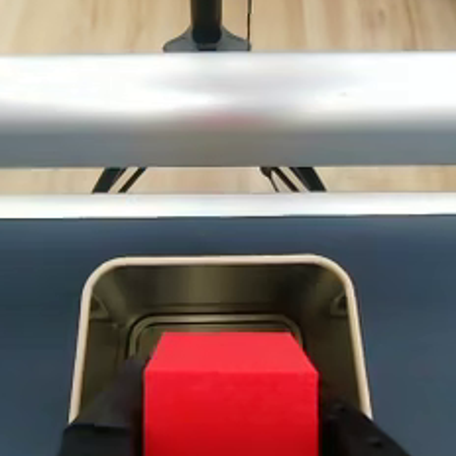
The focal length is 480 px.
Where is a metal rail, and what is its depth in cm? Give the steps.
Pixel: (221, 111)
Endpoints: (219, 53), (220, 165)
Apparent span = sqrt((220 - 219)**2 + (165 - 53)**2) = 112 px
True span ~ 4.2 cm
Distance = focal length * true span / apparent span = 480 * 4.2 / 112 = 18.0 cm
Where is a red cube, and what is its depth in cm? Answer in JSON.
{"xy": [228, 439], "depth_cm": 11.1}
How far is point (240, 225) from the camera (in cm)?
25.0
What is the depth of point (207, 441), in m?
0.111
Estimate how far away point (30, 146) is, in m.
0.182
